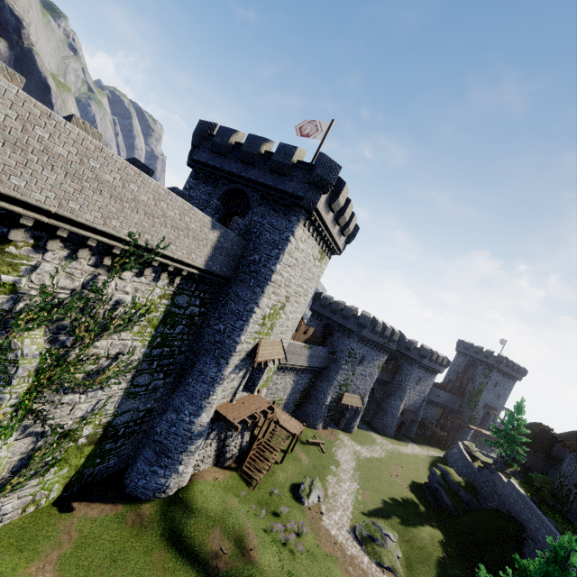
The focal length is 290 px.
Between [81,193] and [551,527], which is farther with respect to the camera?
[551,527]

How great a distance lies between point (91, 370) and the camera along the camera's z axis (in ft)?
41.4

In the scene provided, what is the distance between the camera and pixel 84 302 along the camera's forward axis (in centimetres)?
1148

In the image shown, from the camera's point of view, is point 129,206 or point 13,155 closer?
point 13,155

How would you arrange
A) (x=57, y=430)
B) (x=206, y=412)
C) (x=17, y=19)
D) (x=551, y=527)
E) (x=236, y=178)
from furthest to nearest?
1. (x=17, y=19)
2. (x=551, y=527)
3. (x=236, y=178)
4. (x=206, y=412)
5. (x=57, y=430)

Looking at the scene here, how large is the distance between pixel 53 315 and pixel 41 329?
0.91 meters

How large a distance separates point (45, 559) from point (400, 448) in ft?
160

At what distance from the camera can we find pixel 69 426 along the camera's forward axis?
13.4m

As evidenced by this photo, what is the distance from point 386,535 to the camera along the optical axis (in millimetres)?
23578

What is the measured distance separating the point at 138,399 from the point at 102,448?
2949 millimetres

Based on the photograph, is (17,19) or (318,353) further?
(17,19)

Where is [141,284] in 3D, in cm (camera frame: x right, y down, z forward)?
(-685, -19, 1349)

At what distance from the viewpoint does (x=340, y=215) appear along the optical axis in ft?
70.5

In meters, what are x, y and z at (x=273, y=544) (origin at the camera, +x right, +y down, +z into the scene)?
(-0.92, 15.81, 17.78)

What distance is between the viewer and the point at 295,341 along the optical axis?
108ft

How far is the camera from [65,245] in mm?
10023

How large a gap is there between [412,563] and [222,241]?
2907 cm

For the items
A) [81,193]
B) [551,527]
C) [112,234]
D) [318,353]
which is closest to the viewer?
[81,193]

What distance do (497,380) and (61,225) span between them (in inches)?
3274

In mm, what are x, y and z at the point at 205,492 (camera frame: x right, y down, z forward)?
(-5316, 13017, 18391)

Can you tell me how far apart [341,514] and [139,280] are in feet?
85.2

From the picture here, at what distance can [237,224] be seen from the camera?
25859mm

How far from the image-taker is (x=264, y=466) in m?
24.2
